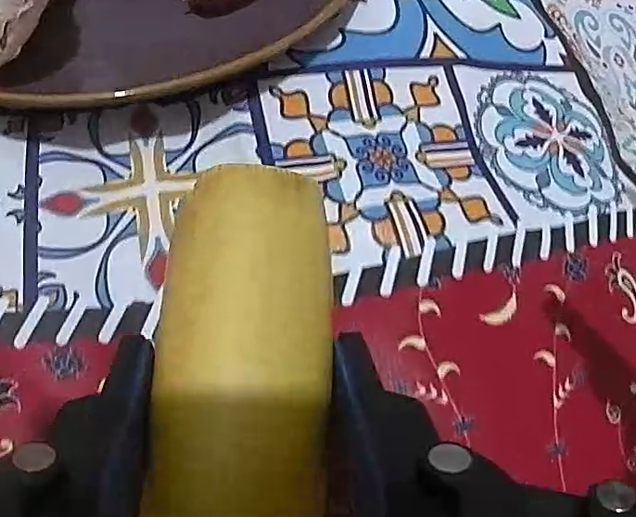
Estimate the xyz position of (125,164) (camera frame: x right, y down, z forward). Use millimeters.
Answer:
(-53, -26, 149)

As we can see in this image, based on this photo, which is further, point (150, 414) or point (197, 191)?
point (197, 191)

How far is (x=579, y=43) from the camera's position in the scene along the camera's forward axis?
23.2 centimetres

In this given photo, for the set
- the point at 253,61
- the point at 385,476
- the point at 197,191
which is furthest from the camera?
the point at 253,61

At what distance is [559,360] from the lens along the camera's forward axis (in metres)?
0.146

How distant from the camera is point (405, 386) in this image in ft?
0.440

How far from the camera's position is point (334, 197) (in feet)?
0.510

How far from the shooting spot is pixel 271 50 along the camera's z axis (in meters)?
0.149

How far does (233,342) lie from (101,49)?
108mm

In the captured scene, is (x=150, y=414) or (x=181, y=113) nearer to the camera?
(x=150, y=414)

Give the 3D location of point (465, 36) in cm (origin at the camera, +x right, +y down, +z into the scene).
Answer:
(5.5, -7.8, 18.9)

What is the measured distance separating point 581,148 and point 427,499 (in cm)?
15.3

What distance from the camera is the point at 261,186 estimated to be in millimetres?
120

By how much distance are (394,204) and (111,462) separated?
106 millimetres

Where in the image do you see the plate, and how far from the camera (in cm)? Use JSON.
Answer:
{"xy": [106, 53], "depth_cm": 15.6}

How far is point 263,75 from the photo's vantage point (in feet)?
0.542

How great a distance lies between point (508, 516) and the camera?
70 mm

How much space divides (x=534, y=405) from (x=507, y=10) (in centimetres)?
14.9
